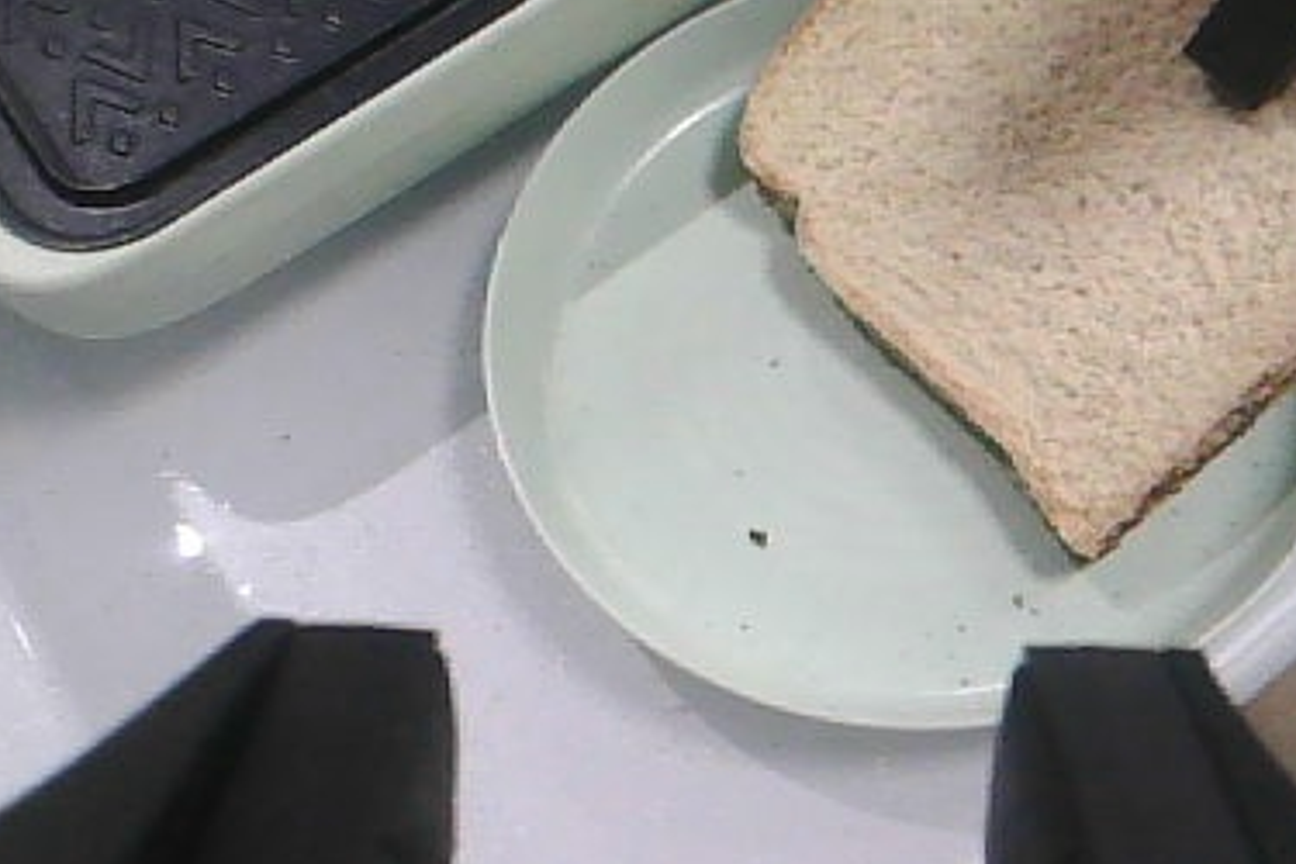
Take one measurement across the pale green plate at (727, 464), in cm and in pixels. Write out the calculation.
Physical span ~ 17.6 cm
Opposite edges: (533, 177), (1212, 630)
Span in the image = sqrt((1212 - 533)**2 + (630 - 177)**2) = 816 px
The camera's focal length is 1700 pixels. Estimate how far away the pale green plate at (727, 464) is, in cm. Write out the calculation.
Depth = focal length * physical span / span in the image = 1700 * 17.6 / 816 = 36.7 cm
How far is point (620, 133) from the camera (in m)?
0.40
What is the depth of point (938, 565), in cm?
35.5
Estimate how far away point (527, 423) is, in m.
0.37
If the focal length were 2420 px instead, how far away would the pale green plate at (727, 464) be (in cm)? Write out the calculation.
Depth = focal length * physical span / span in the image = 2420 * 17.6 / 816 = 52.2 cm
